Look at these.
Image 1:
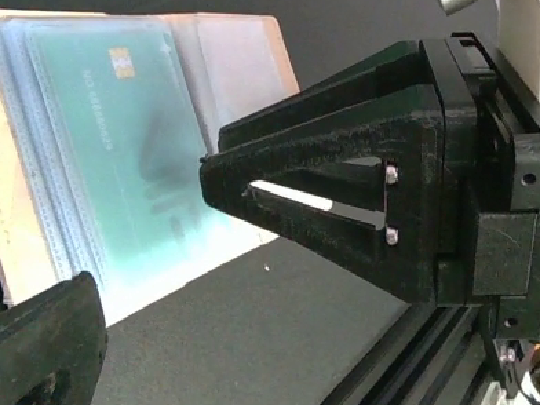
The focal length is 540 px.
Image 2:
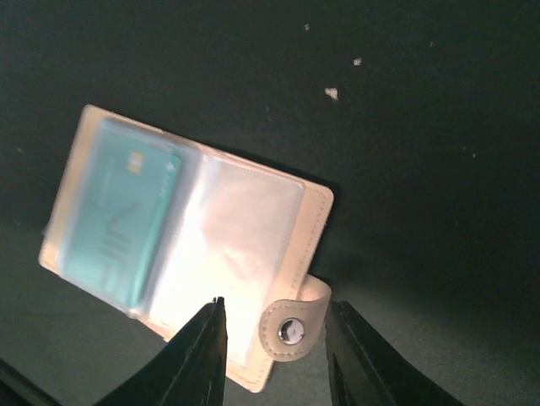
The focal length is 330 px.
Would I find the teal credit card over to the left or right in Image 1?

left

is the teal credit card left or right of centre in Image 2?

left

